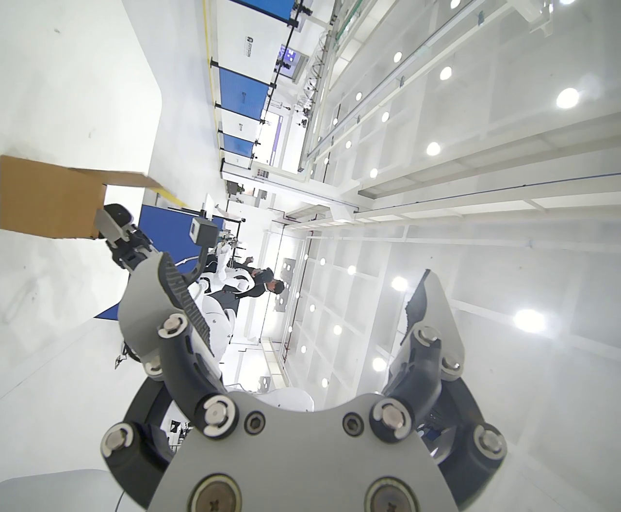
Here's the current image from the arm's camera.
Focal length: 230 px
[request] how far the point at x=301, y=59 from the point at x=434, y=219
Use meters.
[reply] About 5.156 m, straight-line.
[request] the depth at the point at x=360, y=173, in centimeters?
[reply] It's roughly 563.8 cm from the lens.
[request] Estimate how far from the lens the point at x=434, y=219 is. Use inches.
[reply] About 170.3 in.
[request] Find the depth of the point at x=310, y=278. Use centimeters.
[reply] Estimated at 776.5 cm.
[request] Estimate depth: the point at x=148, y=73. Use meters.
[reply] I'd estimate 0.510 m.
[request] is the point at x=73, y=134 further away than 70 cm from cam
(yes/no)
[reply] no
